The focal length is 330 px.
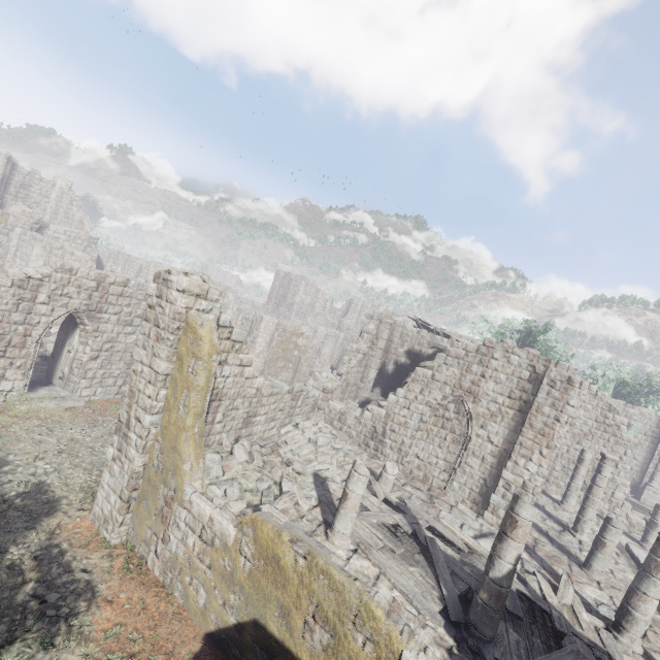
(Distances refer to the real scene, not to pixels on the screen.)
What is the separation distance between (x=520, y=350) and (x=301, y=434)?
981cm

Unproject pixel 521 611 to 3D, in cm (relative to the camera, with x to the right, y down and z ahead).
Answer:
(476, 699, 820)

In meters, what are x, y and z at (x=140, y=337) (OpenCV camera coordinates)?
(-5.12, 0.21, 8.93)

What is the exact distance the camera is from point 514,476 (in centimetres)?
1270

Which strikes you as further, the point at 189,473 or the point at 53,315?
the point at 53,315

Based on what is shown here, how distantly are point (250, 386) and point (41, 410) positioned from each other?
9728mm

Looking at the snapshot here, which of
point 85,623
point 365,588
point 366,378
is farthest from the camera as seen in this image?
point 366,378

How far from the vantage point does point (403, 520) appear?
34.9 feet

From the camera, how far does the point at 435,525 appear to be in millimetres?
10914

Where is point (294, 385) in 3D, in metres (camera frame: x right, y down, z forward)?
(-1.58, 2.46, 14.69)

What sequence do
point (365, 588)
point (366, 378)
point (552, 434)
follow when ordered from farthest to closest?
point (366, 378) → point (552, 434) → point (365, 588)

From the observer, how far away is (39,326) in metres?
13.8

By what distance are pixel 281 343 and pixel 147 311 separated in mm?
18979

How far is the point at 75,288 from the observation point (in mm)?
14430

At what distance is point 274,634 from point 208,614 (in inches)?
71.6

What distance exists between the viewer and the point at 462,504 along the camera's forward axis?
13.6 metres

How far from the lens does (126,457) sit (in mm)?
8797

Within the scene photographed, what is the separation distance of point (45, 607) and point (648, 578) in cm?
1423

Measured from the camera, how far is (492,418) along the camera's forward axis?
13719 mm

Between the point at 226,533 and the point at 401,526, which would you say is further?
the point at 401,526

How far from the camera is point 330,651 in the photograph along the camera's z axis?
5773 mm

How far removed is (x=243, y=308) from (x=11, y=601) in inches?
698
